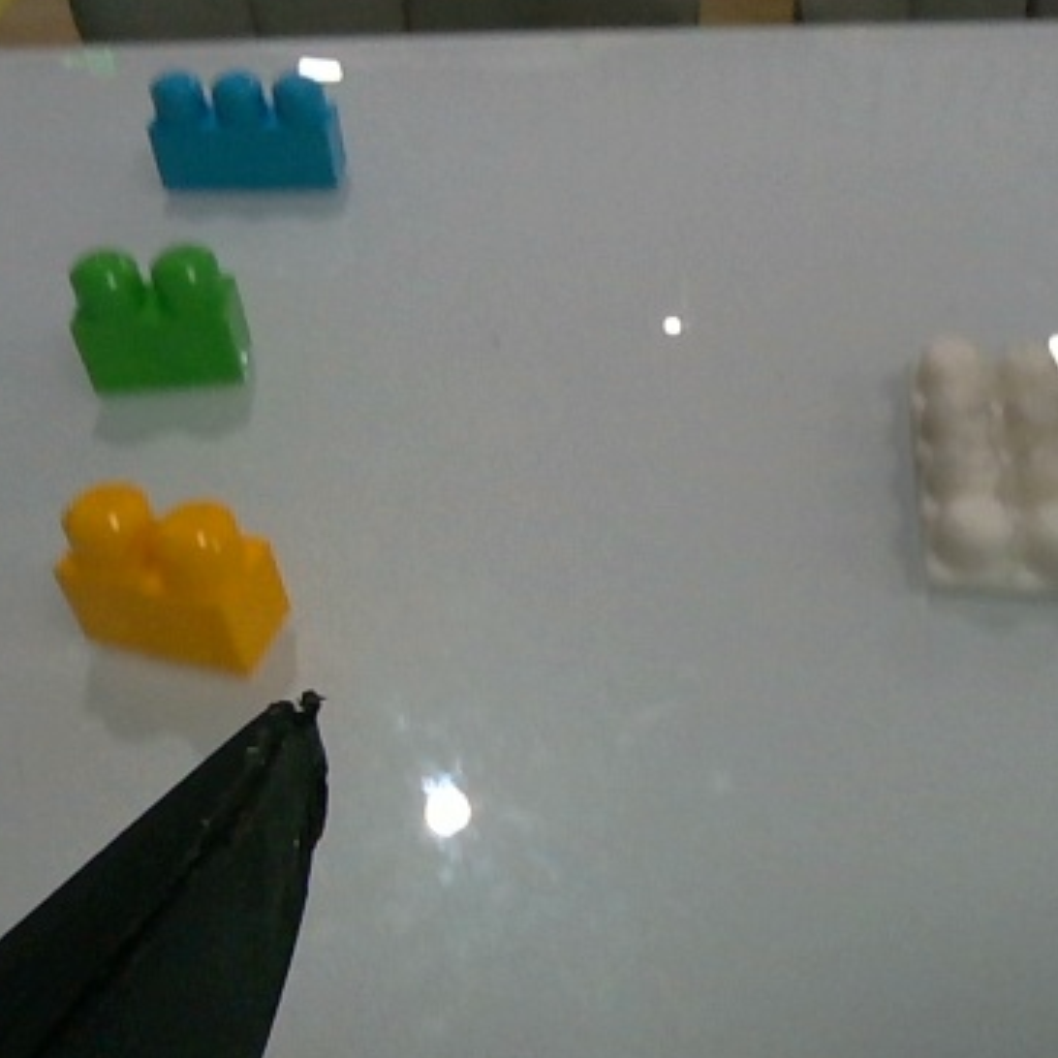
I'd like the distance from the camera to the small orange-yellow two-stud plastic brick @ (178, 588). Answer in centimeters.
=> That's 37cm.
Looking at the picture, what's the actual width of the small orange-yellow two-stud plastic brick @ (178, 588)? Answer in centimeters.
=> The small orange-yellow two-stud plastic brick @ (178, 588): about 7cm.
